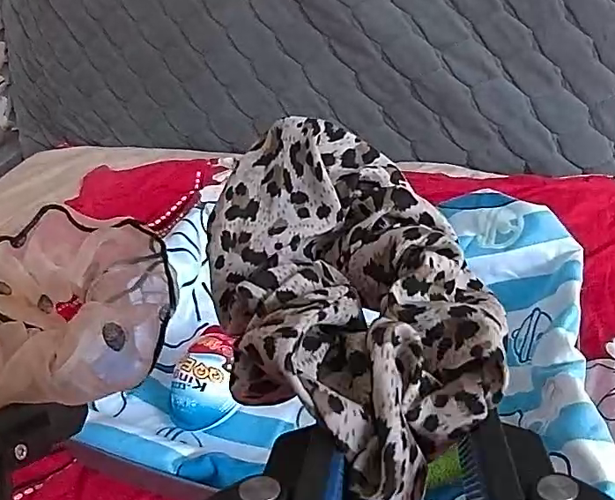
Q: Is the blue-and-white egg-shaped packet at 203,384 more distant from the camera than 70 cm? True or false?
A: False
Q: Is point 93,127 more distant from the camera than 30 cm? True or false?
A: True
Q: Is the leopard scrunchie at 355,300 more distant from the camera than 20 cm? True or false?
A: False
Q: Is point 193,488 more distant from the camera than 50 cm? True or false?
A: False
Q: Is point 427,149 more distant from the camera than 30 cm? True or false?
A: True
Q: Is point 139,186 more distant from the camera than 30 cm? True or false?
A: True
